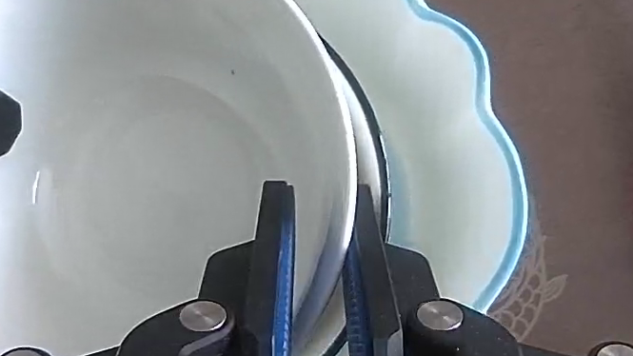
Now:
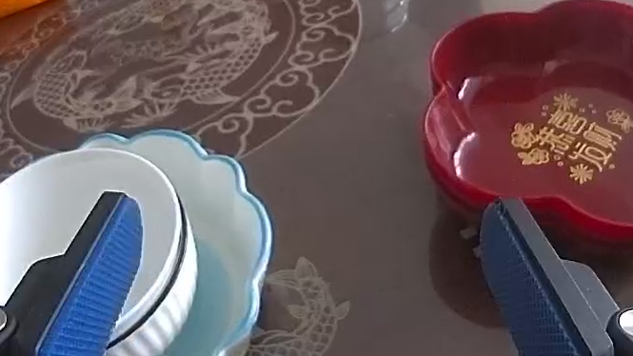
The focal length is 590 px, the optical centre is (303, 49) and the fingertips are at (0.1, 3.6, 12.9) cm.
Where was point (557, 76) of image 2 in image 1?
out of view
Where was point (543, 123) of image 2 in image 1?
out of view
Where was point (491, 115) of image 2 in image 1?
out of view
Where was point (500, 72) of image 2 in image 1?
out of view
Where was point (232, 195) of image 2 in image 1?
[464, 104]
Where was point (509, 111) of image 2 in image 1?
out of view
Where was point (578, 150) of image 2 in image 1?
out of view
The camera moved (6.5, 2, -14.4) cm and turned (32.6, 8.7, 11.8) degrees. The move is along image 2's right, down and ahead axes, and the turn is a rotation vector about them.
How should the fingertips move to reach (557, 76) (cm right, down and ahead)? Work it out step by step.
Match in image 1: out of view, so can't triangulate
Depth by eye ~ 33.4 cm
Right of the camera ~ 15.4 cm
Down from the camera ~ 1.6 cm
Offset = (right, down, depth) - fingertips = (15.4, 1.6, 33.4) - (0.1, 3.6, 12.9) = (15.3, -2.0, 20.5) cm
Would closing now pinch that exact spot? no
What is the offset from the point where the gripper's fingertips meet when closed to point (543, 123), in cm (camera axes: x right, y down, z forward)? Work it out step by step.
Match in image 1: out of view, so can't triangulate
Depth by eye ~ 30.5 cm
Right of the camera ~ 13.3 cm
Down from the camera ~ 4.1 cm
Offset = (right, down, depth) - fingertips = (13.3, 4.1, 30.5) - (0.1, 3.6, 12.9) = (13.2, 0.5, 17.6) cm
Would closing now pinch that exact spot? no
